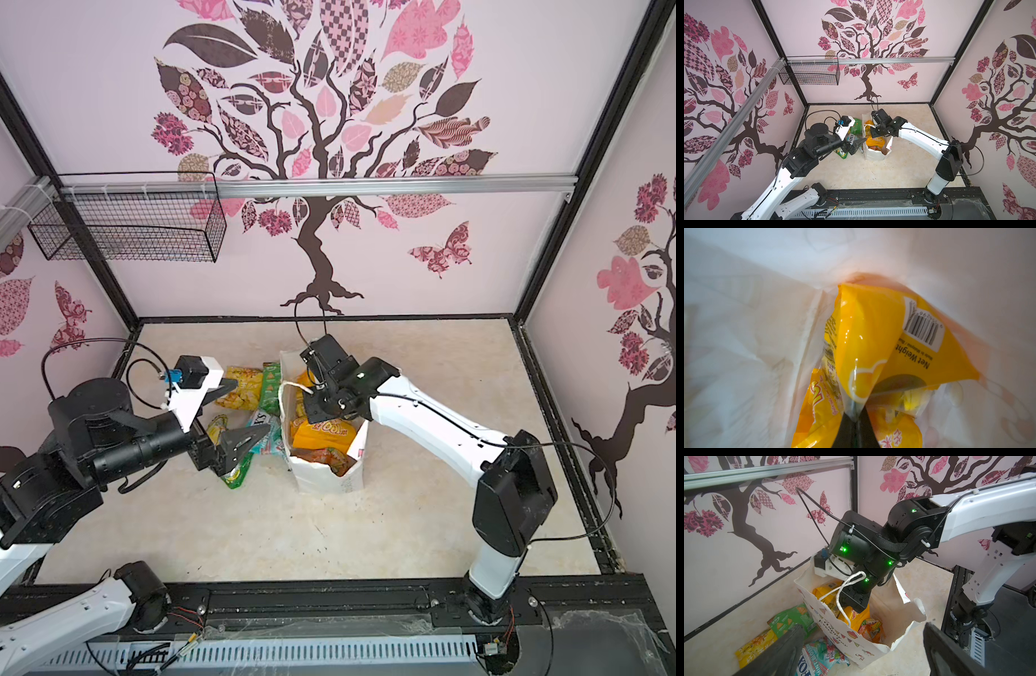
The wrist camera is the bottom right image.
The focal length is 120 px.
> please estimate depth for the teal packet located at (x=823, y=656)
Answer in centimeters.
Somewhere near 35.1 centimeters.
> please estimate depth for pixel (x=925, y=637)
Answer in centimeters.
Somewhere near 8.6 centimeters.
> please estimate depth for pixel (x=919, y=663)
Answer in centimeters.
Somewhere near 38.8 centimeters.
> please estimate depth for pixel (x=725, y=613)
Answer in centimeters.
Somewhere near 51.0 centimeters.
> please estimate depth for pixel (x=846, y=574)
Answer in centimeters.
Somewhere near 25.8 centimeters.
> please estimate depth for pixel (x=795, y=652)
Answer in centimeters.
Somewhere near 8.9 centimeters.
